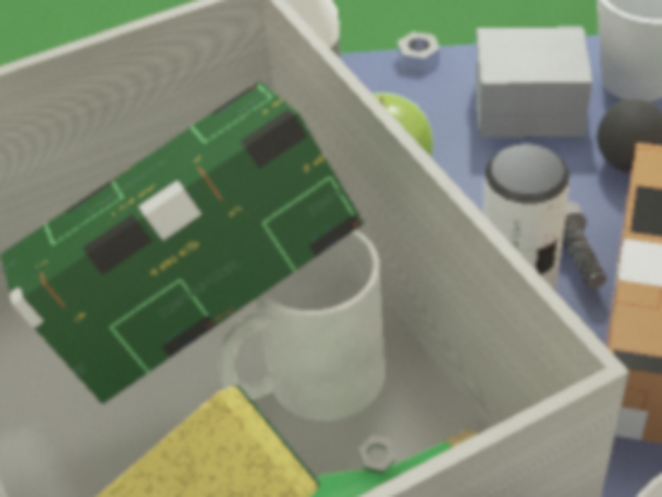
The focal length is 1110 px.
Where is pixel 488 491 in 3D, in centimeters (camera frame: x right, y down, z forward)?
(7.8, 12.0, 54.2)

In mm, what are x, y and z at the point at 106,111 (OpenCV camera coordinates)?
(-151, -91, 786)

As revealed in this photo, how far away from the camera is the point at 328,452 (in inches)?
28.09

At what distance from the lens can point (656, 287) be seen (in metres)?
0.701

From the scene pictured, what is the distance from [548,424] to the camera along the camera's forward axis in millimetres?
528

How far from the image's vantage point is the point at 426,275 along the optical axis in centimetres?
71.1

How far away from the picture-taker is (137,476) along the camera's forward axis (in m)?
0.559

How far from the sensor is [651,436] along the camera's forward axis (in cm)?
69.9

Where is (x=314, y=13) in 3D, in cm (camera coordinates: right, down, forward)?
(-1.1, -16.7, 82.6)

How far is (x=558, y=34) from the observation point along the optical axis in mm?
921

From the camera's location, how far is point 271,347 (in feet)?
2.299

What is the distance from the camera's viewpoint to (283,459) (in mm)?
548
